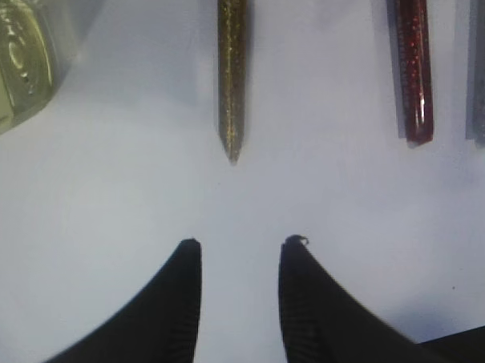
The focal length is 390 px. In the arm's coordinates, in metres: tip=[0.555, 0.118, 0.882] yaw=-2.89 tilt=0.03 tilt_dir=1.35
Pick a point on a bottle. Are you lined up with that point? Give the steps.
Bottle: pixel (10, 63)
Where the gripper would land: (241, 144)
Error right in the image ~ -0.101 m
Error up in the image ~ 0.049 m
Image right, in the arm's axes = (cos(yaw), sin(yaw)) = (cos(-2.89), sin(-2.89)) = (-0.969, -0.249)
Image up, in the arm's axes = (-sin(yaw), cos(yaw)) = (0.249, -0.969)
Move = error right * image right + error up * image up = -0.101 * (-0.969, -0.249) + 0.049 * (0.249, -0.969) = (0.110, -0.022) m
Target = tip + move = (0.555, 0.118) + (0.110, -0.022) = (0.665, 0.096) m
Distance to move = sqrt(0.110**2 + (-0.022)**2) = 0.112 m
Lined up (within 0.02 m)? 0.112 >= 0.02, so no
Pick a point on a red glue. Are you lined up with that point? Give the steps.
Red glue: pixel (414, 63)
Where the gripper would land: (241, 144)
Error right in the image ~ 0.086 m
Error up in the image ~ 0.046 m
Image right, in the arm's axes = (cos(yaw), sin(yaw)) = (cos(-2.89), sin(-2.89)) = (-0.969, -0.249)
Image up, in the arm's axes = (-sin(yaw), cos(yaw)) = (0.249, -0.969)
Move = error right * image right + error up * image up = 0.086 * (-0.969, -0.249) + 0.046 * (0.249, -0.969) = (-0.072, -0.066) m
Target = tip + move = (0.555, 0.118) + (-0.072, -0.066) = (0.483, 0.052) m
Distance to move = sqrt((-0.072)**2 + (-0.066)**2) = 0.098 m
Lined up (within 0.02 m)? 0.098 >= 0.02, so no
